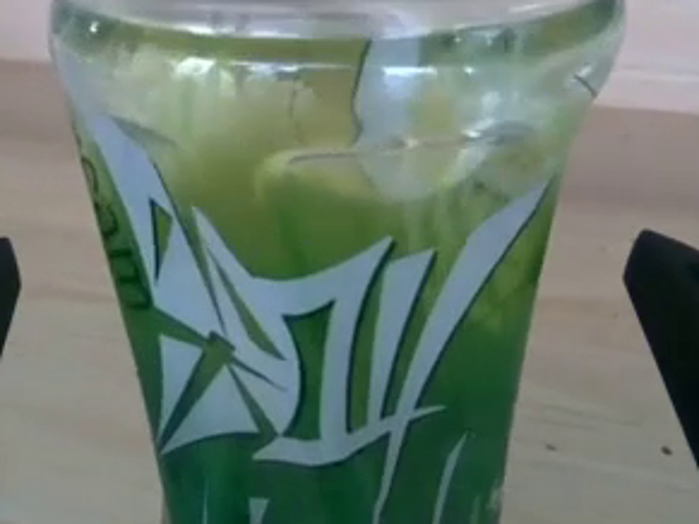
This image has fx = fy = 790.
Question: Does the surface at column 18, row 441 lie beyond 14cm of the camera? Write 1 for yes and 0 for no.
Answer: 1

